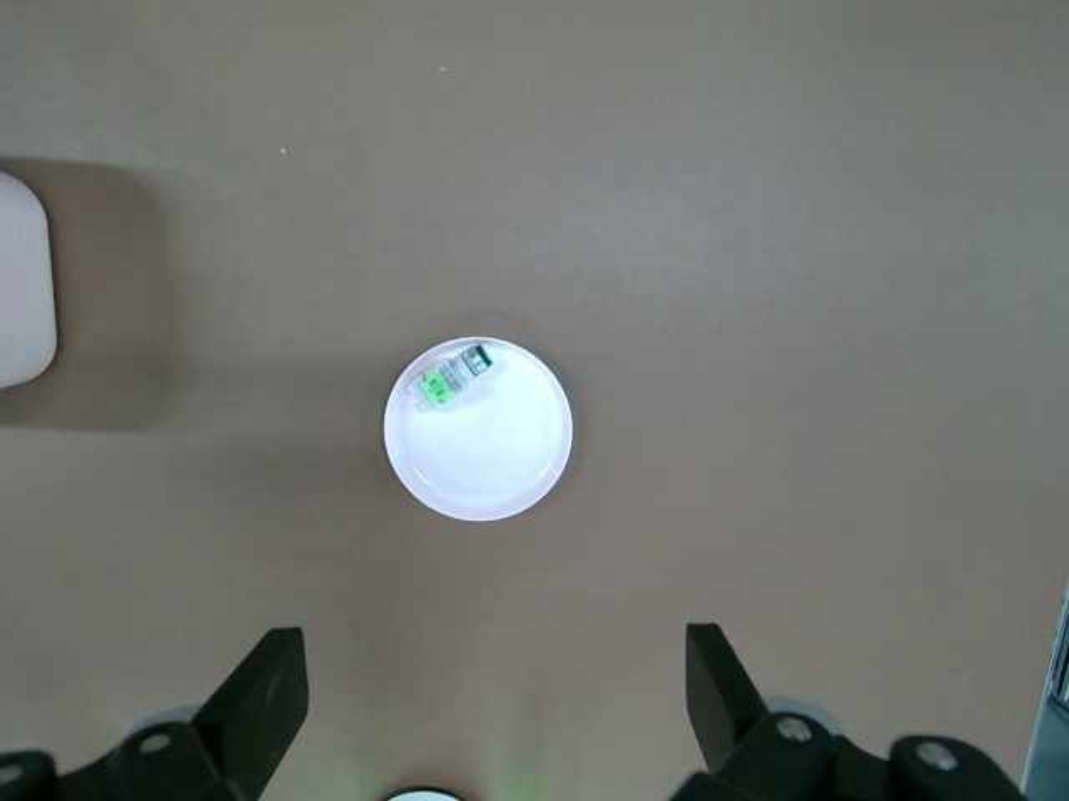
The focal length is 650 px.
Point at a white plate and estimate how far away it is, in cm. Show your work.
Pixel: (480, 458)
Endpoints: (385, 428), (572, 428)
Size in pixels = 572 - 385 = 187 px
True size ≈ 18.4 cm
Distance from the camera = focal length * true size / size in pixels = 650 * 18.4 / 187 = 64.0 cm
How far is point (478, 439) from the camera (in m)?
0.652
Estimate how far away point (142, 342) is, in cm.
63.2
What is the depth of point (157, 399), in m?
0.642
